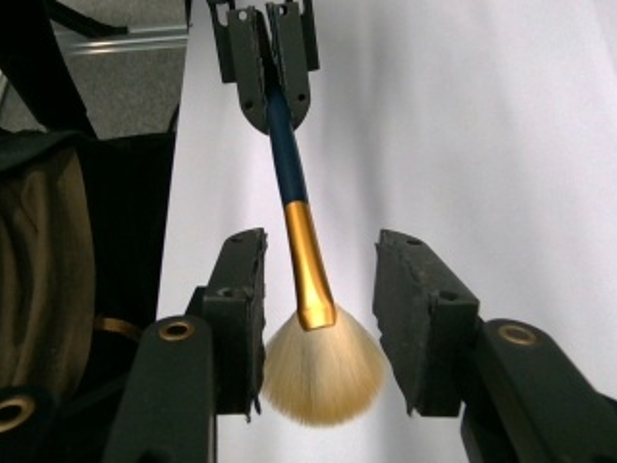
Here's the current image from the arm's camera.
**Estimate the distance from the camera to the spot at (x=232, y=396). (Unit: inches)**
2.9 inches

**How far back from the lens is the spot at (x=612, y=27)? (Unit: inches)**
10.1 inches

**Which one is closer to the lens, the spot at (x=616, y=361) or the spot at (x=340, y=139), in this image?**
the spot at (x=616, y=361)

**Compute the depth of the spot at (x=160, y=24) in camera coordinates. (Unit: inches)**
44.9 inches

**how far away is the spot at (x=124, y=49) from the camera in this shot
(Unit: inches)**
44.4 inches

